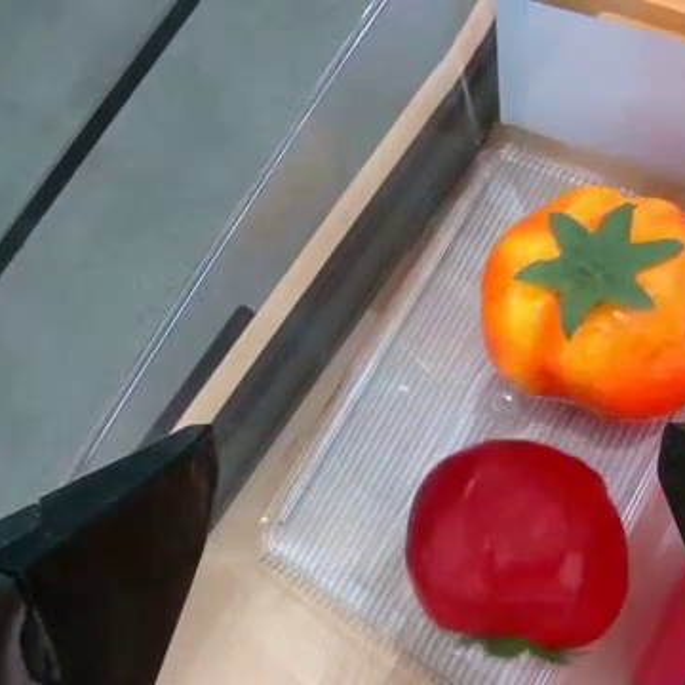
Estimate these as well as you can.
Going sideways, which direction moves the gripper away from the orange fruit at x=604, y=303: right or left? Answer: Left
So in this frame, is the gripper off to the right or the left of the red tomato at x=516, y=545? Answer: Left
Compared with the orange fruit at x=604, y=303, is the red tomato at x=516, y=545 down or up in the picture? Answer: Down
